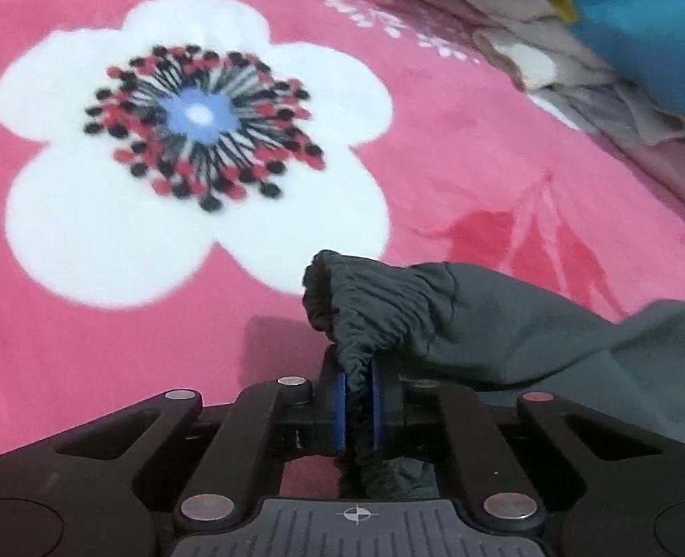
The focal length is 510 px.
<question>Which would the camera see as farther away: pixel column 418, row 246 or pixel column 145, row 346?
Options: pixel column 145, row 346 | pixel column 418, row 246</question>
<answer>pixel column 418, row 246</answer>
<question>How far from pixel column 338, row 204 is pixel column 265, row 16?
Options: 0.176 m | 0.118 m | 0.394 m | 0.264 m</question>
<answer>0.176 m</answer>
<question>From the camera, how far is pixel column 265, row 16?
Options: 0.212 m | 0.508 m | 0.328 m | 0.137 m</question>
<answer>0.328 m</answer>
